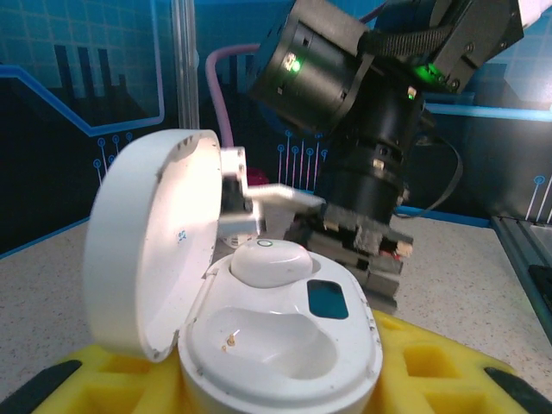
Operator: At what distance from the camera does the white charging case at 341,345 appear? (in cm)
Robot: 6.2
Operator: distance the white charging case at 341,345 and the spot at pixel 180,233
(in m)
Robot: 0.044
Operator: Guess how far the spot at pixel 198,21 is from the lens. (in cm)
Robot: 79.2
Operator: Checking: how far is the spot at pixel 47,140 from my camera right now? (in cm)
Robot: 56.1
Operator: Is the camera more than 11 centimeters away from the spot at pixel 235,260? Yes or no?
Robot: No
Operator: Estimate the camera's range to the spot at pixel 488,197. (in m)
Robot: 0.684
